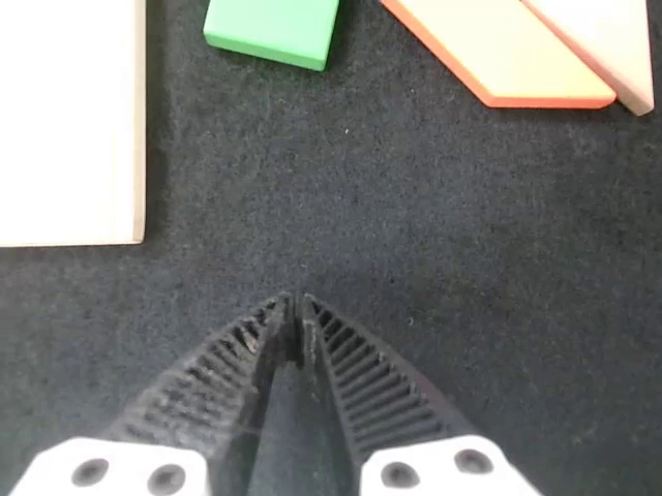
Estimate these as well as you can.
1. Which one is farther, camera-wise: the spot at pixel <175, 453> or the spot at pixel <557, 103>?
That's the spot at pixel <557, 103>.
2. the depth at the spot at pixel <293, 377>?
The spot at pixel <293, 377> sits about 12.5 cm away.
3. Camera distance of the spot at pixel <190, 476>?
Somewhere near 7.3 cm.
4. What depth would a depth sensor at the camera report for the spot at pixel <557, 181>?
Maybe 13.8 cm.
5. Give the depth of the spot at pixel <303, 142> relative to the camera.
Somewhere near 13.2 cm.
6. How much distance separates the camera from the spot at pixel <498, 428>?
Roughly 12.6 cm.
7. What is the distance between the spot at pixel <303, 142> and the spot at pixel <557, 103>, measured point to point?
My estimate is 7.4 cm.
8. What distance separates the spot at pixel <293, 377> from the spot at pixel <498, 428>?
Approximately 5.7 cm.
